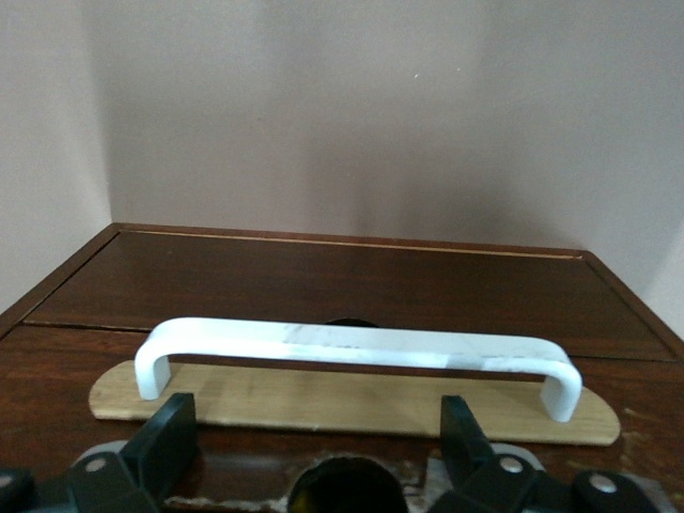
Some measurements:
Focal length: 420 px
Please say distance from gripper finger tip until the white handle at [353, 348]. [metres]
0.038

